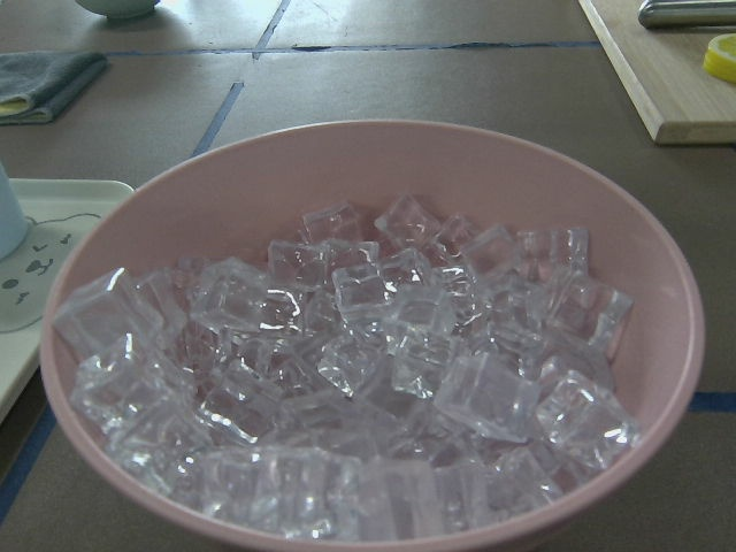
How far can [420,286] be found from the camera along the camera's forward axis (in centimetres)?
23.2

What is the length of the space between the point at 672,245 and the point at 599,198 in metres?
0.04

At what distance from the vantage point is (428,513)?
148 millimetres

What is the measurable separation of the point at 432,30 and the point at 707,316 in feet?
1.35

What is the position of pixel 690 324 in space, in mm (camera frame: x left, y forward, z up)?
(-94, 156, -13)

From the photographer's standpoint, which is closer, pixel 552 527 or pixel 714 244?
pixel 552 527

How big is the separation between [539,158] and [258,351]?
0.456 feet

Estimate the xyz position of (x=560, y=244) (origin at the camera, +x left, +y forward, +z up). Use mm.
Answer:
(-77, 215, 14)

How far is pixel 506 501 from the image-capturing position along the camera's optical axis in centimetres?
15.3

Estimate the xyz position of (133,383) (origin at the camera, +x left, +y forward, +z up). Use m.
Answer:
(0.074, 0.169, -0.033)

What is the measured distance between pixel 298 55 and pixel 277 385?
42.4 cm

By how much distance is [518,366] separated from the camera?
200 mm

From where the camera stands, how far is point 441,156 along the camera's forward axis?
9.55 inches

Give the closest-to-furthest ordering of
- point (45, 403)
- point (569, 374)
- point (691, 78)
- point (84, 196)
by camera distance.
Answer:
point (569, 374) < point (45, 403) < point (84, 196) < point (691, 78)

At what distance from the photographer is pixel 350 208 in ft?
0.85

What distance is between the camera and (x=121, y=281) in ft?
0.64

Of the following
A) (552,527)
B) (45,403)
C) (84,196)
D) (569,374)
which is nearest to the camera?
(552,527)

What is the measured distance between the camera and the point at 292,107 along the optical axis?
0.46 m

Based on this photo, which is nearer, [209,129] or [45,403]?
[45,403]

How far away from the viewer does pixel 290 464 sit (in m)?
0.16

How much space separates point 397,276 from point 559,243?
0.07 metres

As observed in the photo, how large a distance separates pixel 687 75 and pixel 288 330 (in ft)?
1.29

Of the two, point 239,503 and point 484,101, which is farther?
point 484,101
